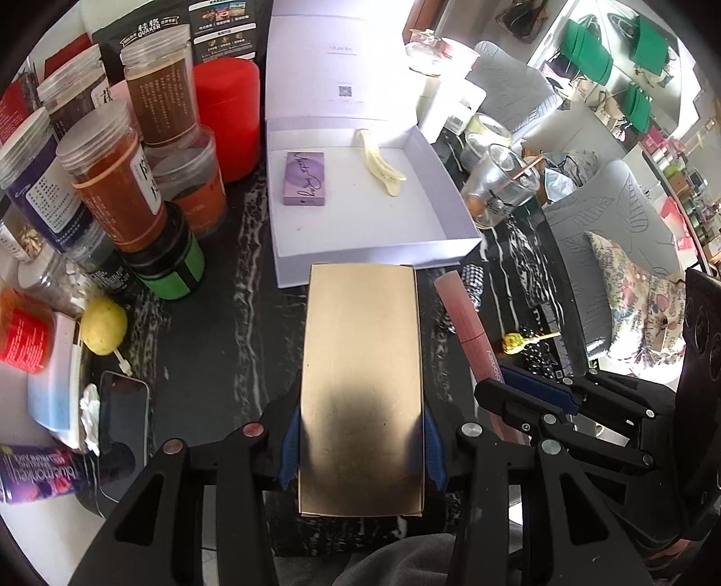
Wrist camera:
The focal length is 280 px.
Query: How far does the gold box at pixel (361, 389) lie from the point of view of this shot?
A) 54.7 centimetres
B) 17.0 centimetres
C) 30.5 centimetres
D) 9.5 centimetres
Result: D)
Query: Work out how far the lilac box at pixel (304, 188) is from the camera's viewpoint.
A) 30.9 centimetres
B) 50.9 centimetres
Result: A)
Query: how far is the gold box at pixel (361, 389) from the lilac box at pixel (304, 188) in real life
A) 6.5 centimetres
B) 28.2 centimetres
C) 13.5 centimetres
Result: B)
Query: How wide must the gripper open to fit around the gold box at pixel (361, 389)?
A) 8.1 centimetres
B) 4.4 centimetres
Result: B)
